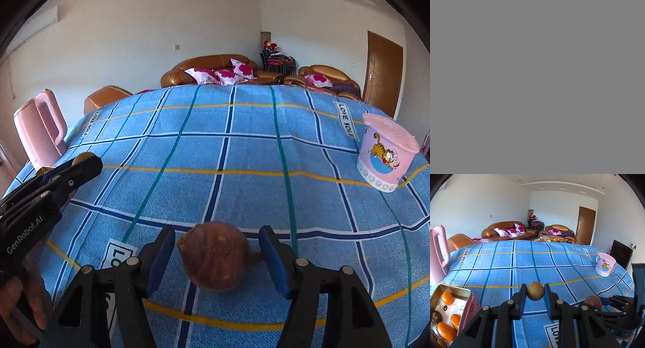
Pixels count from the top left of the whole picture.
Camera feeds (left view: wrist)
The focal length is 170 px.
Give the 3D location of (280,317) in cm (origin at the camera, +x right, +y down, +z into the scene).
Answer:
(4.5, 9.7, 7.6)

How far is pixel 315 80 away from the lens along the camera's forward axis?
2282 mm

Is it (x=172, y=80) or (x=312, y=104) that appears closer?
(x=312, y=104)

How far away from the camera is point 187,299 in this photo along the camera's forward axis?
3.86 inches

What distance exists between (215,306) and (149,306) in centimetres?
5.3

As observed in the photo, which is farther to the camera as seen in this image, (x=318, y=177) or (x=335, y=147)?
(x=335, y=147)

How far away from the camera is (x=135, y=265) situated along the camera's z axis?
0.07 m

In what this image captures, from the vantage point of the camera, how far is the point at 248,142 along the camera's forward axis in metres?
0.24

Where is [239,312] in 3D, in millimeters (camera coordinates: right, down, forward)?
(17, 96, 85)

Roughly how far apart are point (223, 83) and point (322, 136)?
2228 mm

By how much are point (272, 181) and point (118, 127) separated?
1.089 feet

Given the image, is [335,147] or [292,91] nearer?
[335,147]

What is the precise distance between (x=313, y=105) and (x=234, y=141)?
0.18m

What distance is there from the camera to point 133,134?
0.29 metres

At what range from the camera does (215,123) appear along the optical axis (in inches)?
10.92

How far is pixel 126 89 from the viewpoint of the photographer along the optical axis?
1.90m

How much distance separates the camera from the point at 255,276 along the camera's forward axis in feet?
0.34
